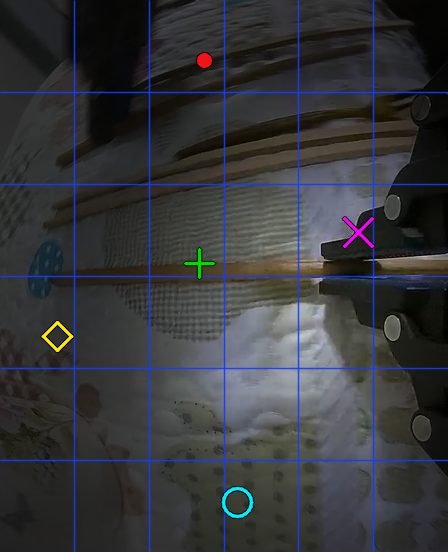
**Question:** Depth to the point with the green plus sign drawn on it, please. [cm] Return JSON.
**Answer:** {"answer_cm": 15.0}

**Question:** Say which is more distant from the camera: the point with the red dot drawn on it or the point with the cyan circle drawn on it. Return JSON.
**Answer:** {"answer": "point with the red dot drawn on it"}

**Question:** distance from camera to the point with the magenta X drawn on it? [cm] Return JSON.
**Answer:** {"answer_cm": 9.4}

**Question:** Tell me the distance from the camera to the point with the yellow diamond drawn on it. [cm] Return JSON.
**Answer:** {"answer_cm": 17.7}

